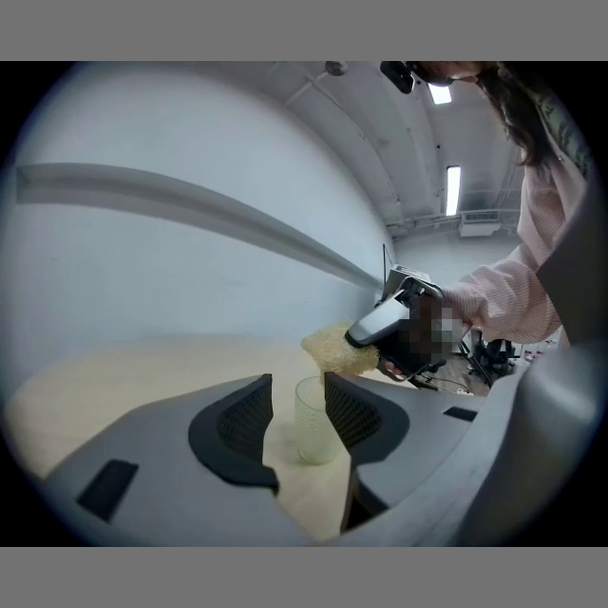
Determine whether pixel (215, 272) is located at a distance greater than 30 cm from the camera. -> yes
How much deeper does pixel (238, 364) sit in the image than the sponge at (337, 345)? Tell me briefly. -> It's 26.4 cm deeper.
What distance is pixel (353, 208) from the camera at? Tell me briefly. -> Around 155.5 cm.
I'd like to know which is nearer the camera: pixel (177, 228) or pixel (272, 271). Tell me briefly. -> pixel (177, 228)
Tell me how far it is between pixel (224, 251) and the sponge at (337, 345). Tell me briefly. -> Straight line: 81.5 cm.
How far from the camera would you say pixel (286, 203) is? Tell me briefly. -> It's about 83.5 cm away.
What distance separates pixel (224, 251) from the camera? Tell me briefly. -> 71.6 cm.
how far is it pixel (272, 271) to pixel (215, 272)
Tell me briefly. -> That's roughly 36.8 cm.
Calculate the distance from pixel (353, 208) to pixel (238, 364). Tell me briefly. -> I get 197.5 cm.
